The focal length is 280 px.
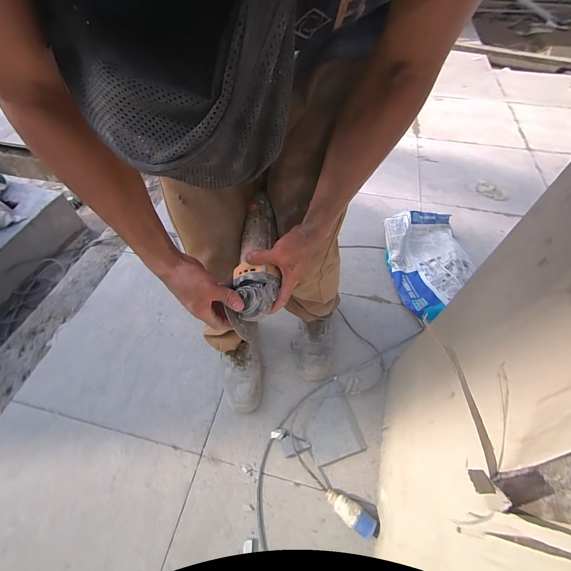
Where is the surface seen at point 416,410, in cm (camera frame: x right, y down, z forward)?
(26.2, 25.2, 56.4)

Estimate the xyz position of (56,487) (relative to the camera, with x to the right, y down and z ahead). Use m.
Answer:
(-0.572, 0.504, 0.701)

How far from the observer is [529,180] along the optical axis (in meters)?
1.394

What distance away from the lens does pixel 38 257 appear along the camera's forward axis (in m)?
1.332

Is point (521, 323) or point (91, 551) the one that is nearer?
point (521, 323)

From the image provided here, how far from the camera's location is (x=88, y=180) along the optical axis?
0.306 m

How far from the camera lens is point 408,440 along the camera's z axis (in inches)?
22.36

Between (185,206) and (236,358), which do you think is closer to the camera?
(185,206)

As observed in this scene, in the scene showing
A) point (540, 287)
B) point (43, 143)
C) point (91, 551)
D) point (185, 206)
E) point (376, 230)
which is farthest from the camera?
point (376, 230)

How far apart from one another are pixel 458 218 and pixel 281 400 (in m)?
1.131

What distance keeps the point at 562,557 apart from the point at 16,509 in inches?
40.99

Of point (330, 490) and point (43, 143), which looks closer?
point (43, 143)

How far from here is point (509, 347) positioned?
0.344 meters

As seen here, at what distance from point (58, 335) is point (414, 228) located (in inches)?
53.55

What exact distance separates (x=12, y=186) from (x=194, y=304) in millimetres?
1646

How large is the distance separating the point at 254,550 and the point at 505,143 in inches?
88.79

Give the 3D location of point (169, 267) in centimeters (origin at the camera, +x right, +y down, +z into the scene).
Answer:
(-15.2, -2.4, 37.0)

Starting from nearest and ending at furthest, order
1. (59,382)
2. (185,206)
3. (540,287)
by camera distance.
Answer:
(540,287) < (185,206) < (59,382)

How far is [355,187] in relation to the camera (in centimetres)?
38.6

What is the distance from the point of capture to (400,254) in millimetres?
1052

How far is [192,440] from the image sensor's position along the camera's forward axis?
2.489 feet

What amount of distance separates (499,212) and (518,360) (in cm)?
125.4

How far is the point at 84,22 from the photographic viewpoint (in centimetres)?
18.5
